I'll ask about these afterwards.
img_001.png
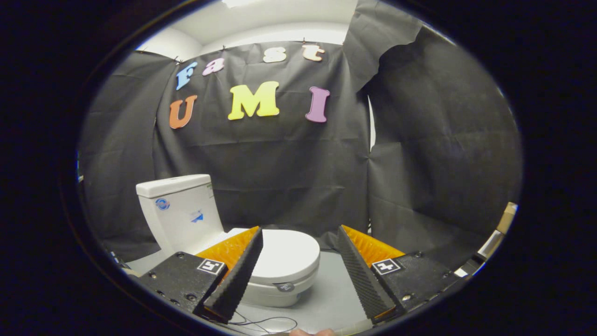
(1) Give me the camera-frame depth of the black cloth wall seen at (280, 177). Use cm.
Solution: 111.9 centimetres
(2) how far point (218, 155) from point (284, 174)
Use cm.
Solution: 55.1 centimetres
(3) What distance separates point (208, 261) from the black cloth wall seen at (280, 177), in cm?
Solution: 105.8 centimetres
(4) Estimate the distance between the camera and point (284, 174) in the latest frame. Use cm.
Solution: 111.6 centimetres
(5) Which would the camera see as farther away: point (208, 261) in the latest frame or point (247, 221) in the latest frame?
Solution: Point (247, 221) in the latest frame
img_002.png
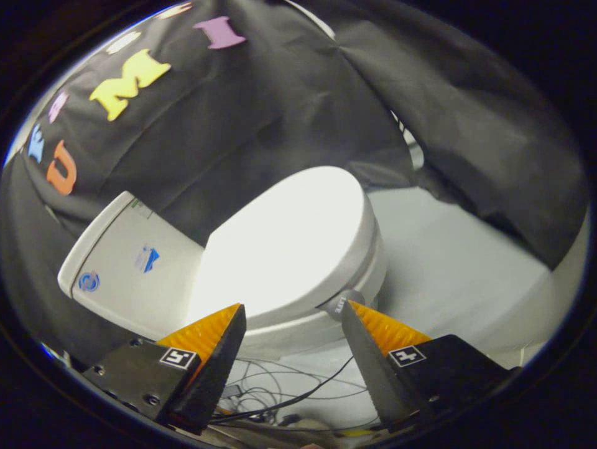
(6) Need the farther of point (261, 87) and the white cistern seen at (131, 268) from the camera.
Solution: Point (261, 87)
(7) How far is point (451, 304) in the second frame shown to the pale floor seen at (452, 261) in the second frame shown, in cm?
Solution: 15.1 centimetres
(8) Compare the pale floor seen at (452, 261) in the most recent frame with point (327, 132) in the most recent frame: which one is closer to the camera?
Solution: The pale floor seen at (452, 261) in the most recent frame
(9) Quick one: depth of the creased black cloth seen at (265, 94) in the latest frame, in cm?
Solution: 72.4 centimetres
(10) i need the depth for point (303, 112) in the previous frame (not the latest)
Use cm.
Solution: 101.2 centimetres
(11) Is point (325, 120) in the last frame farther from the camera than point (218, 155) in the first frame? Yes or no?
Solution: No
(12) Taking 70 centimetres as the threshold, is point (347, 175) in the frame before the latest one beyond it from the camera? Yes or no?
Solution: Yes
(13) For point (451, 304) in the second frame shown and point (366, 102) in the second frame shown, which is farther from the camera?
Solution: Point (366, 102) in the second frame shown
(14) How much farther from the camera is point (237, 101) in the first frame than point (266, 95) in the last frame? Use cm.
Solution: 21.9 centimetres
